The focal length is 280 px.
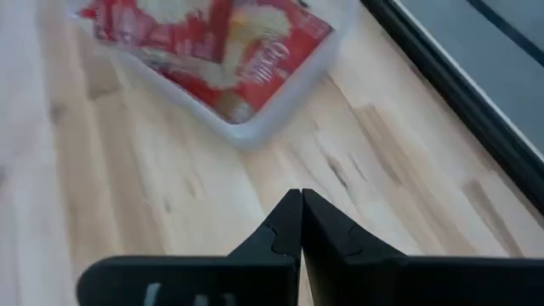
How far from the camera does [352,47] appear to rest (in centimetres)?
34.0

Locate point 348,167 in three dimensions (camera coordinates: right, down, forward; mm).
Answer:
(76, 13, 276)

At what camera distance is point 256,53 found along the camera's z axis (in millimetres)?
245

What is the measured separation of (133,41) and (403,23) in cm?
30.8

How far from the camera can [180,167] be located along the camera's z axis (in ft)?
0.914

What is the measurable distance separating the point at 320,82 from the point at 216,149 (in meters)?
0.142

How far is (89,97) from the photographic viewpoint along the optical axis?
1.038ft

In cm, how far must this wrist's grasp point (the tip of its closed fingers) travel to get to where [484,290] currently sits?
7.7

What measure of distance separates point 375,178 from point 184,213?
187mm

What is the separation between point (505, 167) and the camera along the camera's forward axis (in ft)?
0.873

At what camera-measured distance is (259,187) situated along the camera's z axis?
0.269 metres

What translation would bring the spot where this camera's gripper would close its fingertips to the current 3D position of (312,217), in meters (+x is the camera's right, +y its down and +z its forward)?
(0.001, 0.000, -0.027)

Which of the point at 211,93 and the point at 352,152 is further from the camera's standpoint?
the point at 352,152

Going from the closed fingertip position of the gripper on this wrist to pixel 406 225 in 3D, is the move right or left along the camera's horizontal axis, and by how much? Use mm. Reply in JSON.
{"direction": "right", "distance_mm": 112}

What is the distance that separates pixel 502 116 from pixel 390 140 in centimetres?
11.3

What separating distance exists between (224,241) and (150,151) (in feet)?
0.408

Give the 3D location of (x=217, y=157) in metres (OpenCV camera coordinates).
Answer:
(-0.058, 0.003, 0.282)

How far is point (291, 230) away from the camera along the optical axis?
7.0 centimetres

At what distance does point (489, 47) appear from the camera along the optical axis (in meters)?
1.561

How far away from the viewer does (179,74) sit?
243 mm

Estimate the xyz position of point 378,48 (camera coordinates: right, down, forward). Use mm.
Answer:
(130, -131, 338)

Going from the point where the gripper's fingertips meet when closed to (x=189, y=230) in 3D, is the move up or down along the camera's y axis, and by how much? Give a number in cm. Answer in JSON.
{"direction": "down", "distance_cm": 5.2}

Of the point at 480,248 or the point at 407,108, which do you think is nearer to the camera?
the point at 480,248

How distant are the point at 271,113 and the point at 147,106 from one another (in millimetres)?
155
